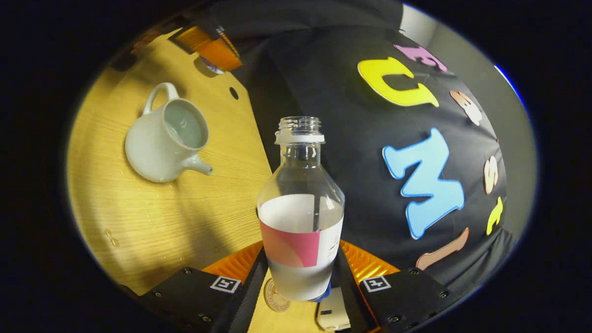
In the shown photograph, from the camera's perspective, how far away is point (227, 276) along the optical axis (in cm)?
6.5

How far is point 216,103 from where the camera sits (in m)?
0.33

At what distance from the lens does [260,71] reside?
48.2 cm

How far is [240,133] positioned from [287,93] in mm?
245

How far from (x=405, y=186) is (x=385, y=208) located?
103 mm

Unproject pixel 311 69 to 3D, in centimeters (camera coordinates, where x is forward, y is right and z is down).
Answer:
(48.3, 5.6, -42.1)

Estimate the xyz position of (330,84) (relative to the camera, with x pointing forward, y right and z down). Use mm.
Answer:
(471, 119, -330)

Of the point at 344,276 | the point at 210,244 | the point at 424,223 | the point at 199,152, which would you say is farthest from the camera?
the point at 424,223

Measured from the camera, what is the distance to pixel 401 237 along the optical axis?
373 millimetres

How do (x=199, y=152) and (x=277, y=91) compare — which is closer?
(x=199, y=152)

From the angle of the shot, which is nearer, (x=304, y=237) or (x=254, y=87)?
(x=304, y=237)

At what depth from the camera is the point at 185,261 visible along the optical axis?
4.08 inches

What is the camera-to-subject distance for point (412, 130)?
0.41 m

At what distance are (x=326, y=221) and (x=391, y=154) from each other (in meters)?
0.44

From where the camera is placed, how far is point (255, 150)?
1.509ft

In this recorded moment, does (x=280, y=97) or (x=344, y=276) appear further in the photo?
(x=280, y=97)

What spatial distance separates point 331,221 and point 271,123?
488 mm

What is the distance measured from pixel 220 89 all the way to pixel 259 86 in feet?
0.59

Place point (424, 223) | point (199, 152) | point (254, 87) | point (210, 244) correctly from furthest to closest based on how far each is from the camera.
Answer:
point (254, 87)
point (424, 223)
point (199, 152)
point (210, 244)

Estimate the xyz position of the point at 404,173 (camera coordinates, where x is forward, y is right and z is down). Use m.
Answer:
(0.398, 0.335, 0.021)

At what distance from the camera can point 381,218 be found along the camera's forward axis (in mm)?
398

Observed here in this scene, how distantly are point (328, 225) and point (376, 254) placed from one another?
1.602 ft

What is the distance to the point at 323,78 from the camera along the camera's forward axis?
0.48 metres
